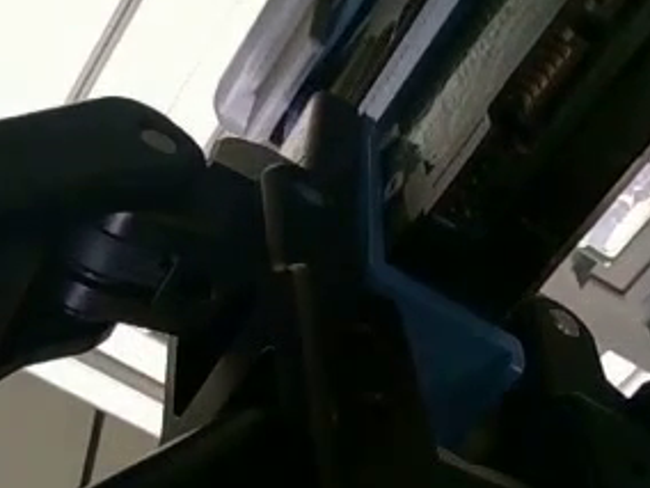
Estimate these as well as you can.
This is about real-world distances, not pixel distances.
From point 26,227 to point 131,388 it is 22 centimeters.
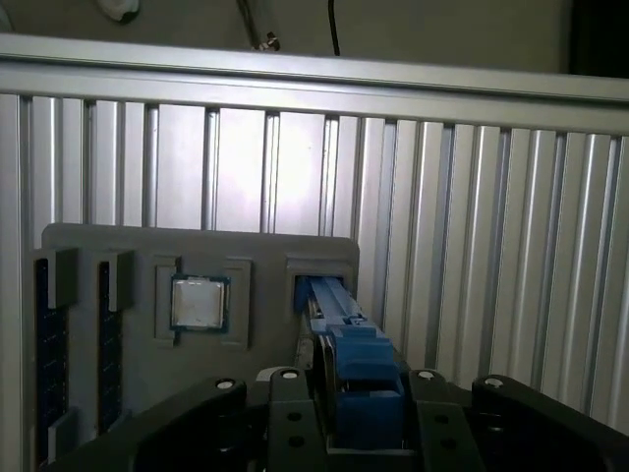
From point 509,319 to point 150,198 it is 26 centimeters.
